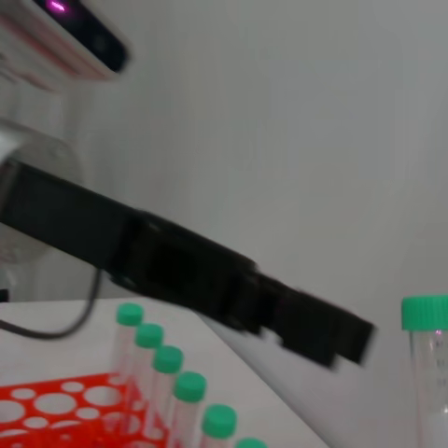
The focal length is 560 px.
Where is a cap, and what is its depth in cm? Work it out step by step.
Location: (218, 425)
Opposite edges: (203, 419), (235, 423)
Size in the image = √((235 - 203)² + (423 - 419)²) = 32 px
True size ≈ 2.0 cm
Distance = focal length × true size / size in the image = 560 × 2.0 / 32 = 35.0 cm
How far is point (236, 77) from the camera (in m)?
0.695
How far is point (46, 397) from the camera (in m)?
0.469
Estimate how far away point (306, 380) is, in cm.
59.8
